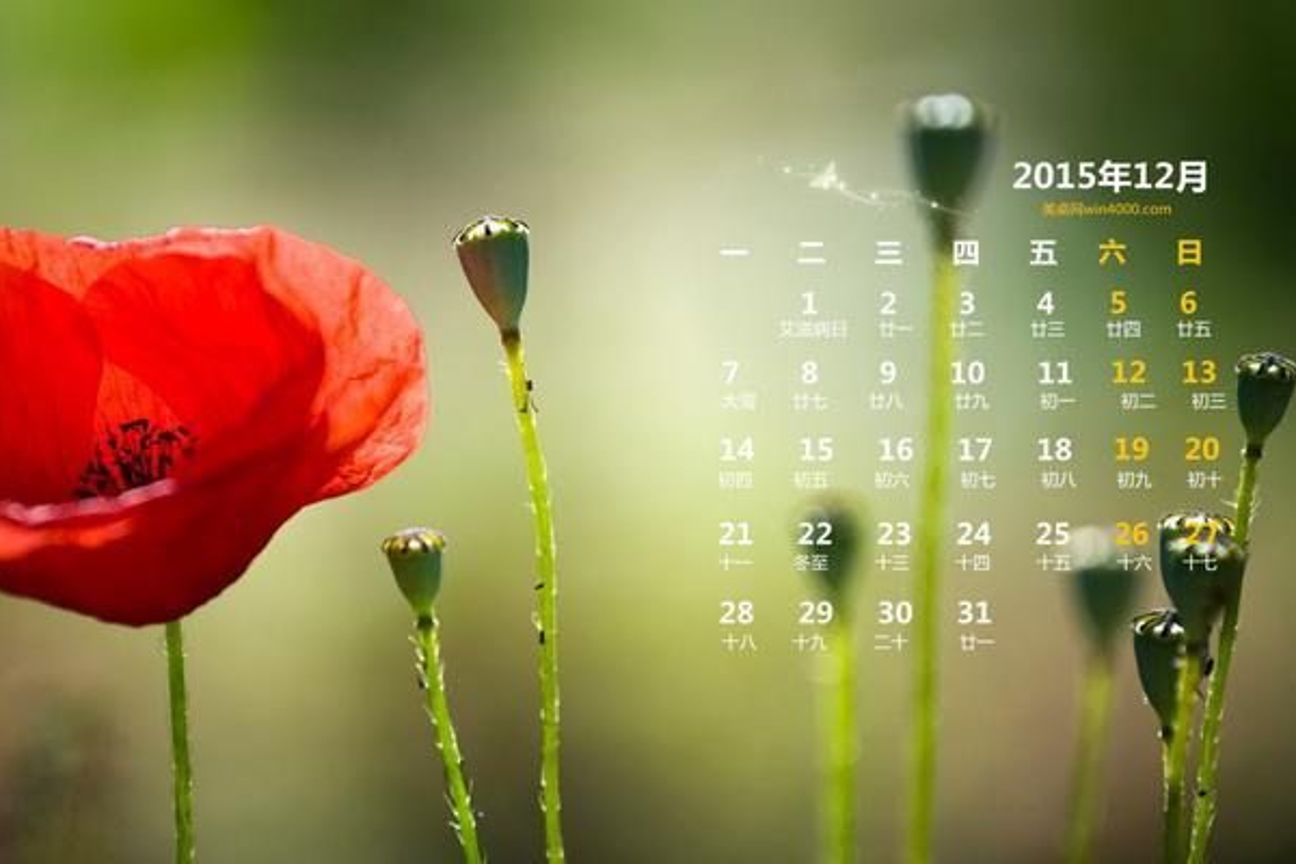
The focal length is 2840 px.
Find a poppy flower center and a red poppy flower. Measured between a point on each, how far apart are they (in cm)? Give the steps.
Poppy flower center: pixel (135, 456), depth ~ 34.8 cm
Red poppy flower: pixel (89, 409), depth ~ 33.9 cm
Offset across the image ~ 0.7 cm
Depth offset = 34.8 - 33.9 = 0.9 cm
Straight-line distance = sqrt(offset across the image**2 + depth offset**2) = sqrt(0.7**2 + 0.9**2) = 1.1 cm
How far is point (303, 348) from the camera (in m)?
0.313
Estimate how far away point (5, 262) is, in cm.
32.5
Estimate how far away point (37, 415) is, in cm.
33.6
